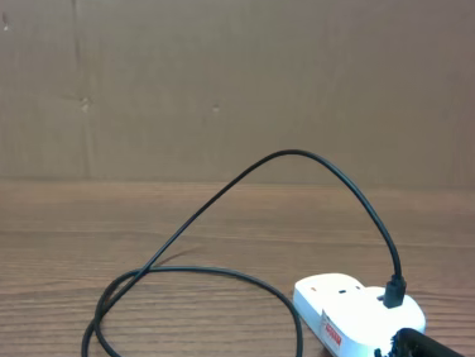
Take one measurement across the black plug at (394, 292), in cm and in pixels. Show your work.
True size ≈ 2.3 cm
Opposite edges: (391, 308), (398, 277)
Size in pixels = √((398 − 391)² + (308 − 277)²) = 32 px
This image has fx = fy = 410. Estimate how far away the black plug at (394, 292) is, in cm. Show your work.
Distance = focal length × true size / size in pixels = 410 × 2.3 / 32 = 29.5 cm
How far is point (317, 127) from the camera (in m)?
0.596
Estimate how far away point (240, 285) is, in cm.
40.6
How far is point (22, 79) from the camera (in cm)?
58.2
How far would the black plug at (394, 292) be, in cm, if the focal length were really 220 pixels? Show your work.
Distance = focal length × true size / size in pixels = 220 × 2.3 / 32 = 15.8 cm
